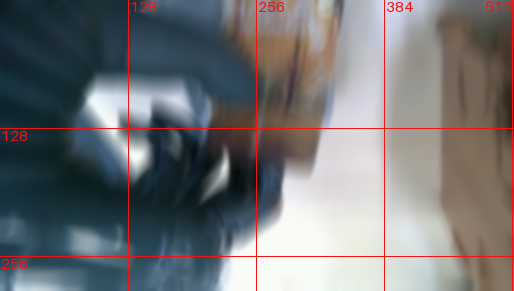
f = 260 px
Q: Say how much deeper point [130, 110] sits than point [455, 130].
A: 6.6 cm, approximately.
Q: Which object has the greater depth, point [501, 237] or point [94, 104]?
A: Point [94, 104] is the farther one.
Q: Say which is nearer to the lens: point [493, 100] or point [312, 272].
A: That's point [493, 100].
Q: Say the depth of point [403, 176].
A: The camera is 20.8 cm from point [403, 176].
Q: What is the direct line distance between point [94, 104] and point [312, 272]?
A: I'd say 29.5 cm.
